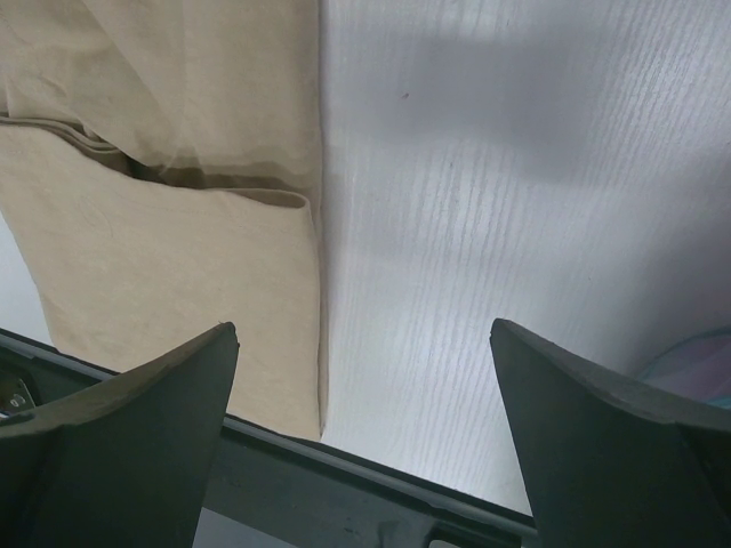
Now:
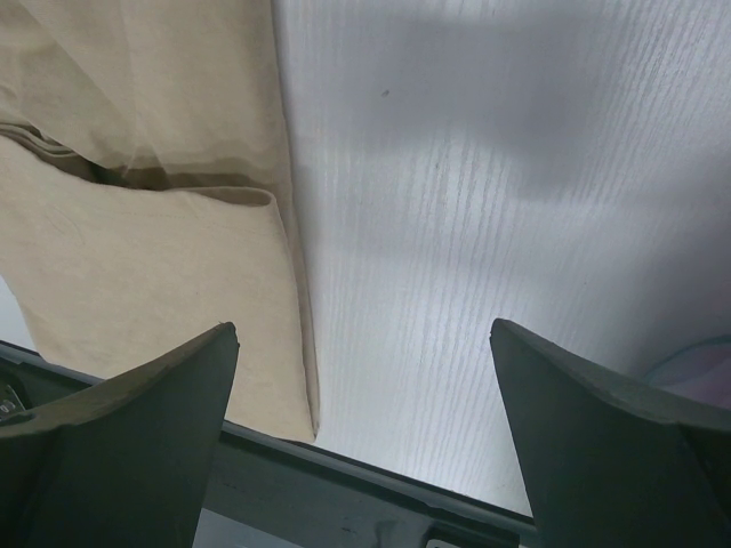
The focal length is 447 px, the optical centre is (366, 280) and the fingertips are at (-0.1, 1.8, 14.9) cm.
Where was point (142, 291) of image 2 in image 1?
[164, 285]
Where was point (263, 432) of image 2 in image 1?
[271, 429]
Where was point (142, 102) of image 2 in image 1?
[190, 106]
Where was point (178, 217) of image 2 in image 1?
[213, 215]
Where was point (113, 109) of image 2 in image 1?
[161, 111]
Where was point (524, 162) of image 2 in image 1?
[533, 160]
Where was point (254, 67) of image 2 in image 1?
[299, 82]
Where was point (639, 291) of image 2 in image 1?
[640, 286]
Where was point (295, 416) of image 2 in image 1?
[304, 413]
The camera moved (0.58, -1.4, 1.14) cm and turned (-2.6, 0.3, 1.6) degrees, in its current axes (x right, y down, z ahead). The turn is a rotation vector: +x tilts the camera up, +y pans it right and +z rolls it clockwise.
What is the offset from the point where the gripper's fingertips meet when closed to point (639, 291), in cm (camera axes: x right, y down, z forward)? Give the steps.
Match in image 1: (640, 286)
Lens distortion: small
Without the rotation = (640, 286) rotated by (2.6, -0.3, -1.6) degrees = (637, 258)
Shift in y = 258 - 291 = -33 px
Pixels from centre = 258 - 280 = -22 px
Depth = (focal length * move down - pixels from centre * move ahead) / shift = (447 * (-1.4) - (-22) * 1.14) / (-33) = (-625.8 - (-25.08)) / (-33) = -600.72 / (-33) = 18.2 cm
Right of the camera = (x - centre x) * depth / focal length = (639 - 366) * 18.2 / 447 = 11.1 cm
Down from the camera = (y - centre y) * depth / focal length = (291 - 280) * 18.2 / 447 = 0.4 cm
Offset = (right, down, depth) - fingertips = (11.1, 0.4, 18.2) - (-0.1, 1.8, 14.9) = (11.2, -1.4, 3.3) cm
If I closed now, would that point be between the fingertips? no
